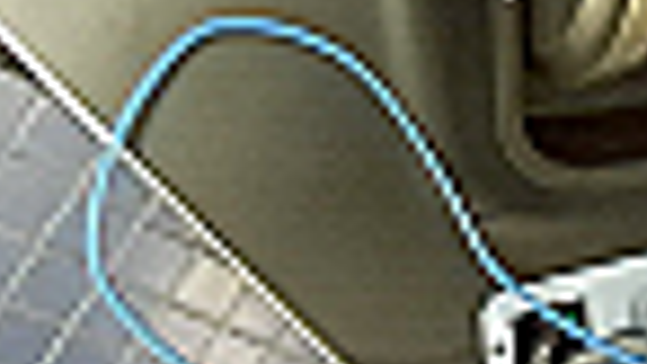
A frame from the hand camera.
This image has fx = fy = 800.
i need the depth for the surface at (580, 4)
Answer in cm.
Roughly 25.0 cm from the viewpoint.

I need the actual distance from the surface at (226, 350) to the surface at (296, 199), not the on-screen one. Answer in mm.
They're about 407 mm apart.

